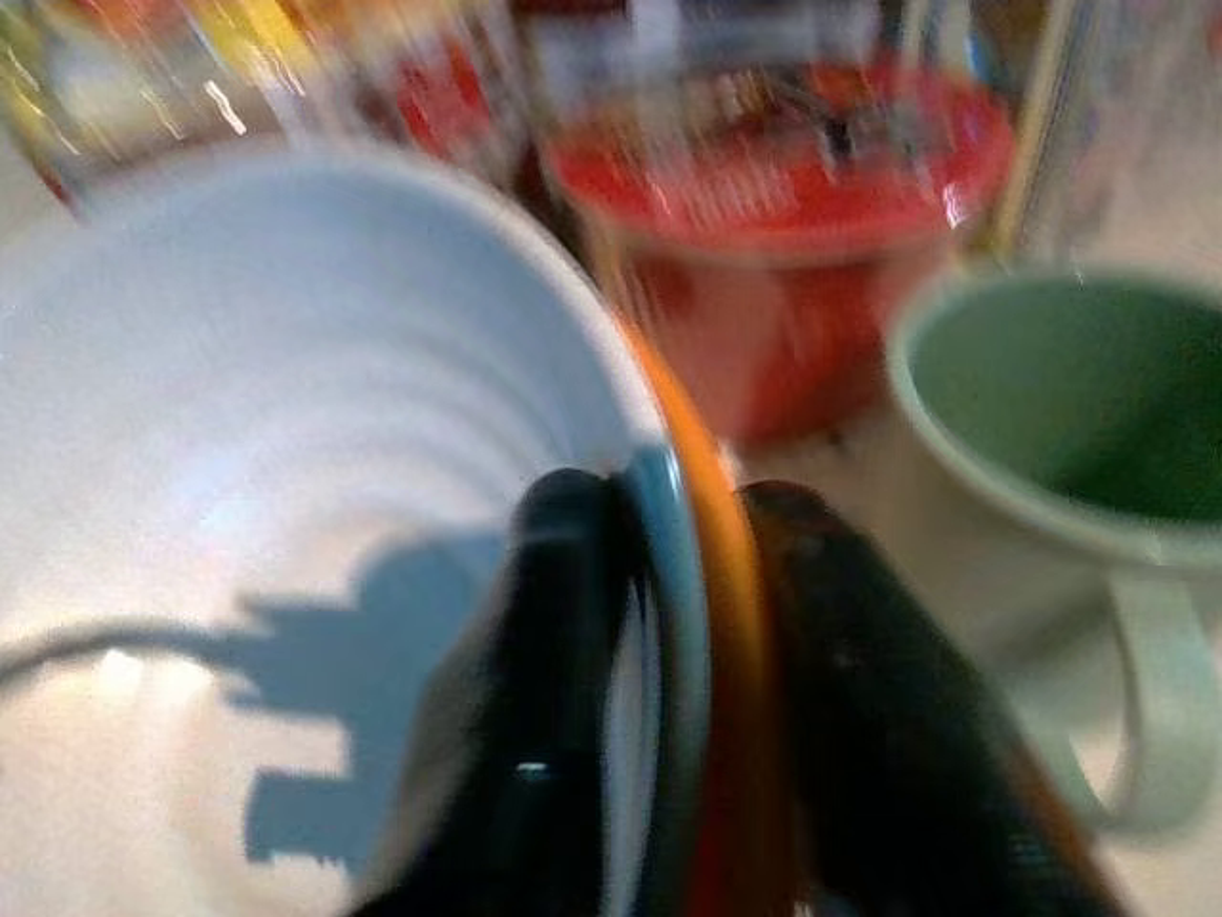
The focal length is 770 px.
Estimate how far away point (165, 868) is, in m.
0.137
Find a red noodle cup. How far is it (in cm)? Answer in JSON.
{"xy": [766, 209], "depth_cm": 20.2}
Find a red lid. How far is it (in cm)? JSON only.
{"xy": [812, 157], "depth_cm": 21.9}
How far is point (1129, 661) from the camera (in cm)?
12.6
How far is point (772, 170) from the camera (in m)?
0.215
